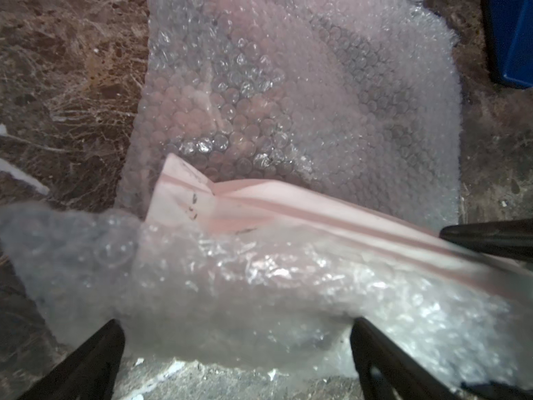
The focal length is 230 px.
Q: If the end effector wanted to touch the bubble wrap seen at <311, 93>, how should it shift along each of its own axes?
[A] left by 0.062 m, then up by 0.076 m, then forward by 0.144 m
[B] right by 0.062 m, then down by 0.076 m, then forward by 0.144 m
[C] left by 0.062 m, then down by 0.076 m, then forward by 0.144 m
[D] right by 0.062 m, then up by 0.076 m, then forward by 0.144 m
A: D
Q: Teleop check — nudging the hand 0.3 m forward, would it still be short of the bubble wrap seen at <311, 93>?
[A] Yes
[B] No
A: B
